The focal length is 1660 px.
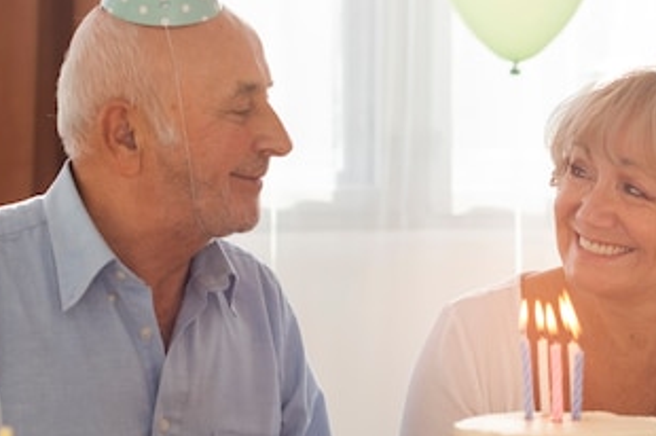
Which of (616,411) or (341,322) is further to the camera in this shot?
(341,322)

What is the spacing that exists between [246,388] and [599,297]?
0.50 meters

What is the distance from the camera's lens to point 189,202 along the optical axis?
2091 millimetres

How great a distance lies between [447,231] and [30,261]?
5.03ft

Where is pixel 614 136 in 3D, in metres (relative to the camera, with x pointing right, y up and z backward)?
(0.37, 0.11, -2.17)

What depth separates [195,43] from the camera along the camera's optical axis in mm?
2113

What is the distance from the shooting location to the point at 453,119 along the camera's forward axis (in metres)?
3.44

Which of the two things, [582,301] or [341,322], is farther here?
[341,322]

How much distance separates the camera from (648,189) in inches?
85.5

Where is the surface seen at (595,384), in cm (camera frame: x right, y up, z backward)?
(36, -22, -220)

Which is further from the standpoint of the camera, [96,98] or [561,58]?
[561,58]

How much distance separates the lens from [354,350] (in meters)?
3.39

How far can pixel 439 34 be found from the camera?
11.2 ft

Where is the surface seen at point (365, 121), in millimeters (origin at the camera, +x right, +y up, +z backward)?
(76, 196, -3400)

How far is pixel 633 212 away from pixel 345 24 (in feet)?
4.32

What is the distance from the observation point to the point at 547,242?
346 cm

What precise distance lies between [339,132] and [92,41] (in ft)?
4.19

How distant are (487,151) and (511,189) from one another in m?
0.09

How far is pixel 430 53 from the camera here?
3.41 meters

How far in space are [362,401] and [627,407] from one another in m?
1.26

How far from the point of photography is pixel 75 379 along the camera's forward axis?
1.98 m
